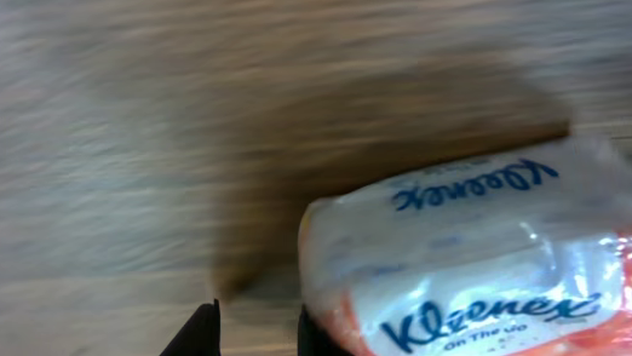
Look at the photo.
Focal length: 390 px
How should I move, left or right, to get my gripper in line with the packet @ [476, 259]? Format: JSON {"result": "right"}
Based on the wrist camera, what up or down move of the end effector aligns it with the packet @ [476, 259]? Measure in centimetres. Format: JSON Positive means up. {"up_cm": 3.2}
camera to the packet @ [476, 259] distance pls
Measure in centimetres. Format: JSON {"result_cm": 6.5}
